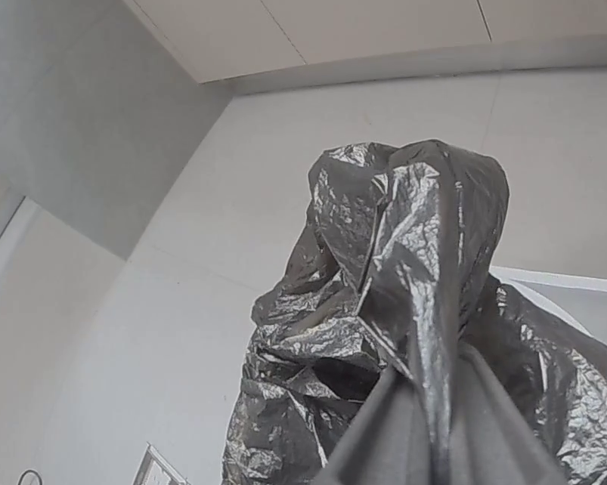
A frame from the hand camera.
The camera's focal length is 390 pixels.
<question>What is the distance between the camera and pixel (125, 35)?
a) 60.0 cm b) 84.4 cm c) 42.7 cm d) 30.3 cm</question>
<answer>b</answer>
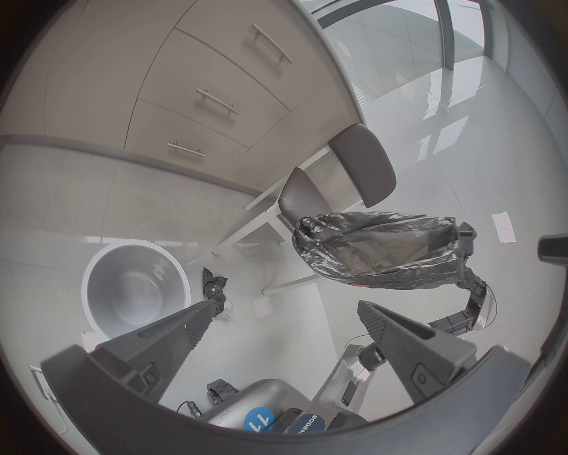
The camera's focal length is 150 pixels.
<question>What is the distance between the camera and pixel (259, 239)?
a) 25.5 cm b) 48.5 cm c) 92.1 cm d) 174.9 cm</question>
<answer>c</answer>
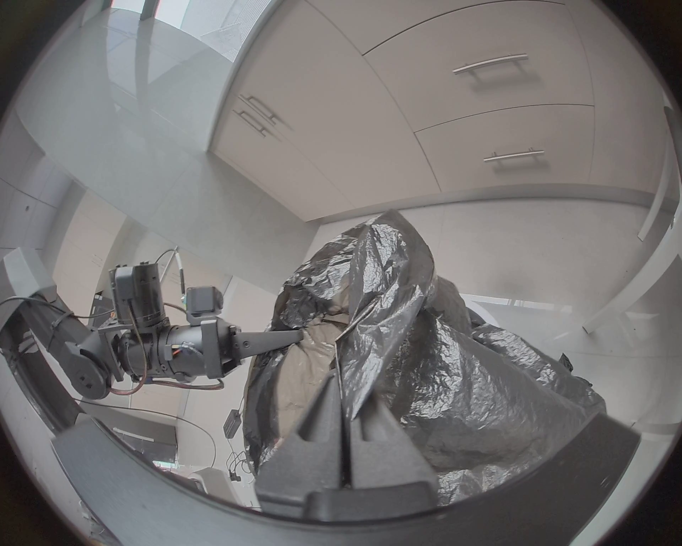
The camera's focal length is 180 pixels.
<question>What is the distance between the camera and pixel (306, 170)?
a) 32.7 cm b) 66.3 cm</question>
<answer>b</answer>
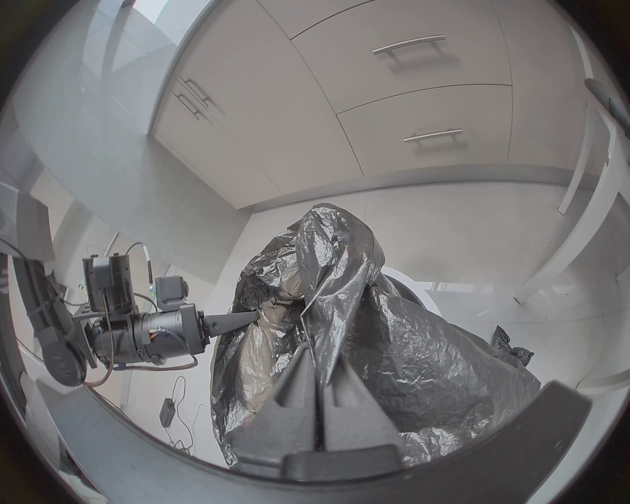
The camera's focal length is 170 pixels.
<question>What is the distance between the camera and pixel (376, 196)?
a) 21.6 cm b) 36.4 cm c) 61.5 cm</question>
<answer>c</answer>
